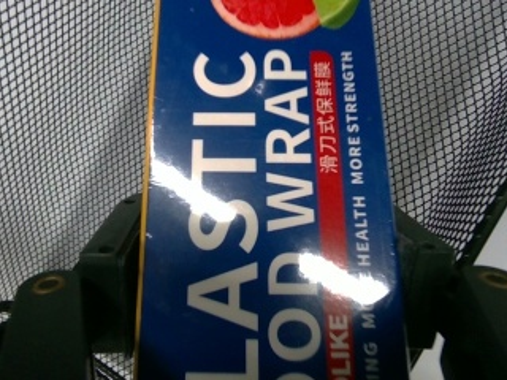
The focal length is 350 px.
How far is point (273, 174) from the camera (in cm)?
6.5
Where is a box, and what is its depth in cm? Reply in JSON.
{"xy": [270, 304], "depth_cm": 5.9}
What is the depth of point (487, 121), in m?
0.15
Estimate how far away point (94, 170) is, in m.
0.20
